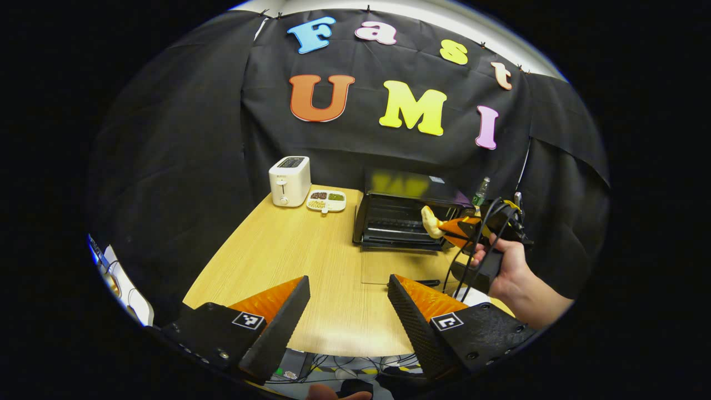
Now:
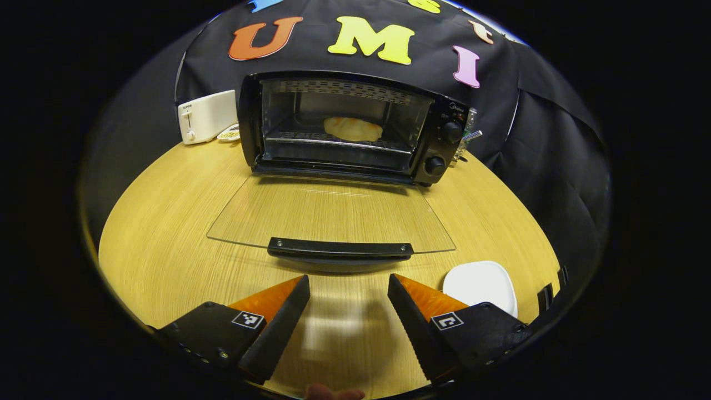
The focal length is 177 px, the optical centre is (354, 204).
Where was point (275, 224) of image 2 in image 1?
[379, 274]
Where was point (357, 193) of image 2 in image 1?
[414, 256]
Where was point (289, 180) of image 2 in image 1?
[377, 248]
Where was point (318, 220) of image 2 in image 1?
[398, 272]
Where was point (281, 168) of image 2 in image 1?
[375, 243]
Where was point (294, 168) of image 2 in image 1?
[382, 243]
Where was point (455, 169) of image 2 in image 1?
hidden
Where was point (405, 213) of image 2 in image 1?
[436, 266]
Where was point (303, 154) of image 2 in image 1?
[386, 235]
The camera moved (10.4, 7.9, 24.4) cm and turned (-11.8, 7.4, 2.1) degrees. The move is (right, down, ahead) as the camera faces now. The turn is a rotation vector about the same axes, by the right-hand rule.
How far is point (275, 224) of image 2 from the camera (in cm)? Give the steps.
Match in image 1: (379, 274)
Lens distortion: too large to triangulate
Depth by eye: about 19.0 cm
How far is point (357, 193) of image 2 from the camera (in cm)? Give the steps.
Match in image 1: (414, 256)
Lens distortion: too large to triangulate
Depth by eye: about 25.6 cm
